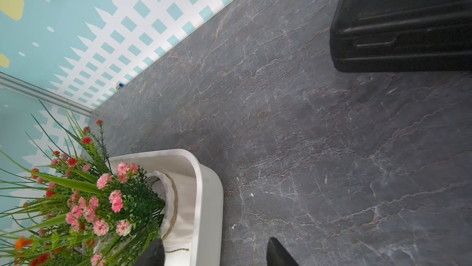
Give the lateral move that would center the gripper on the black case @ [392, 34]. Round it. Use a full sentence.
With respect to the gripper tips, the lateral displacement of the black case @ [392, 34] is 13 cm to the right.
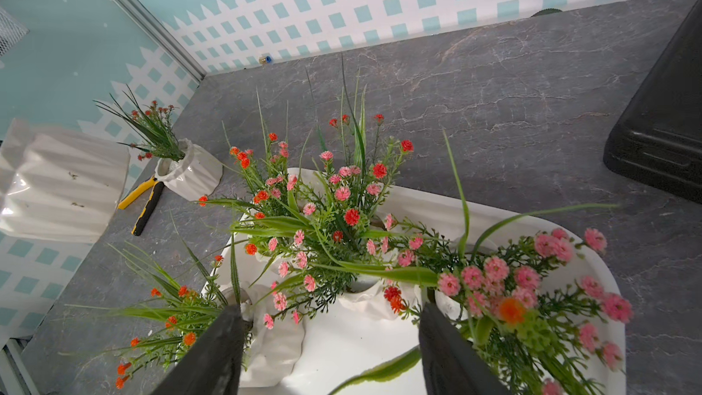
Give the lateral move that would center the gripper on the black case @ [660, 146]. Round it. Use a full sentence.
With respect to the gripper tips, the lateral displacement of the black case @ [660, 146] is 25 cm to the right.
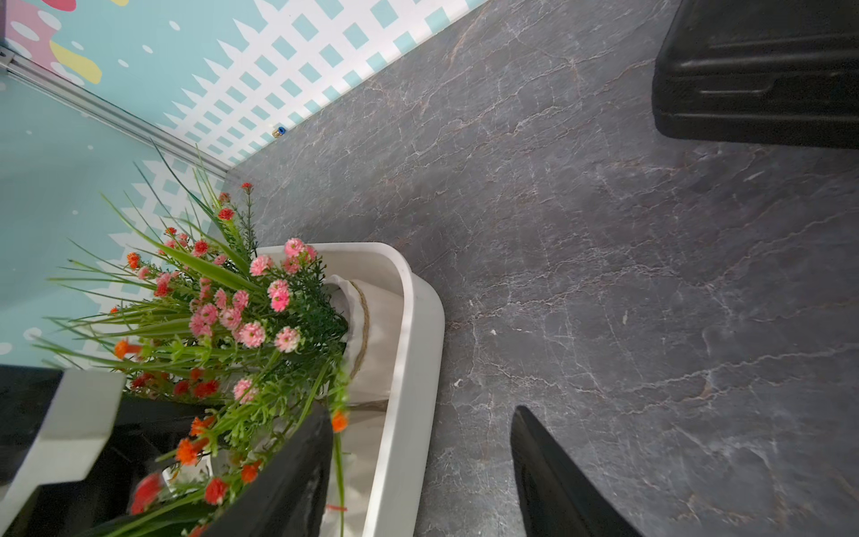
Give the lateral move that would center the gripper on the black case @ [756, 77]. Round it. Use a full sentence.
With respect to the gripper tips, the lateral displacement of the black case @ [756, 77] is 15 cm to the right.
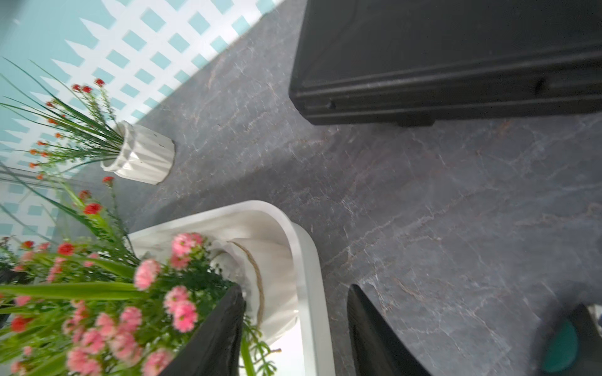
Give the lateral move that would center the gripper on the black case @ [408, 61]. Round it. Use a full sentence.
With respect to the gripper tips, the lateral displacement of the black case @ [408, 61] is 8 cm to the right.
